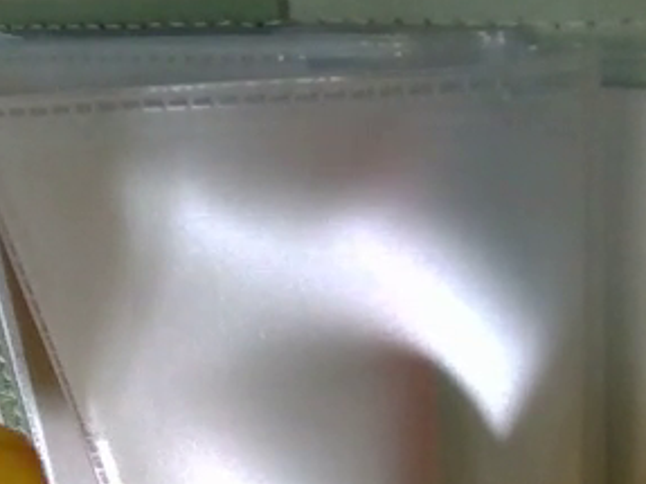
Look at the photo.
Let me know whether the point at <494, 19> is farther from the camera than 5 centimetres.
Yes
Is it the case that the point at <109, 269> is closer to the camera than the point at <487, 462>?
No
Would the point at <268, 300> be more than 22 centimetres from the camera in this shot?
No
From where this photo was taken, how far away is the point at <12, 115>?
Estimated at 10.9 centimetres.
What's the distance from my viewpoint to the point at <309, 462>?
It's 9.9 centimetres away.
Guess how far the point at <131, 273> is from the lens.
About 10.5 centimetres.
